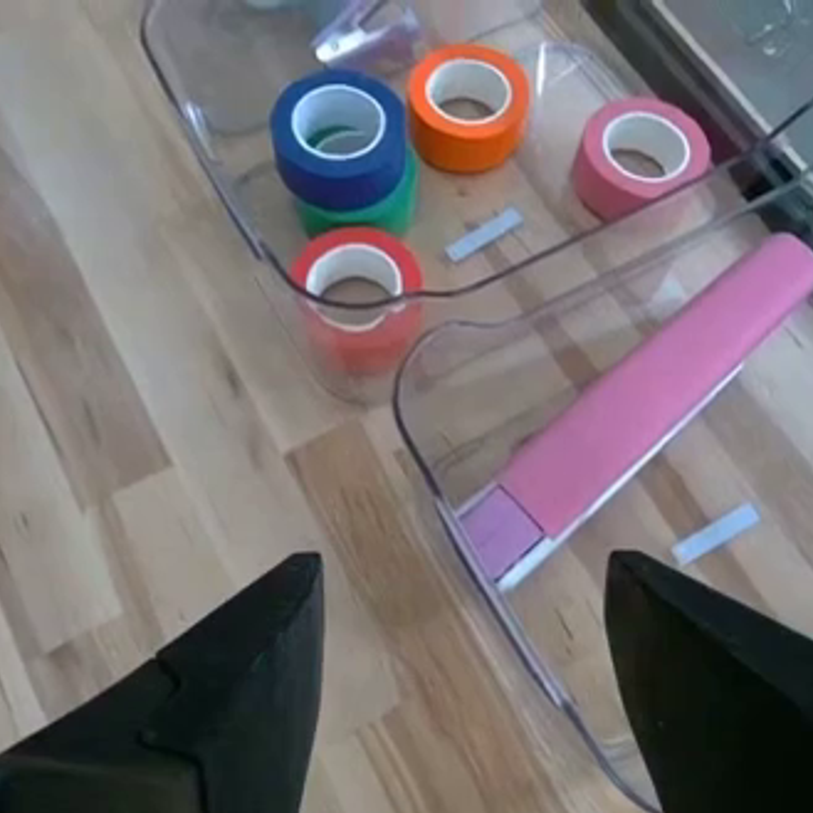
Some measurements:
To pan the camera from the blue roll toward the pink stapler, which way should it turn, right or left? right
If the pink stapler tows the blue roll behind it, which way is the pair heading in the image, left or right? right
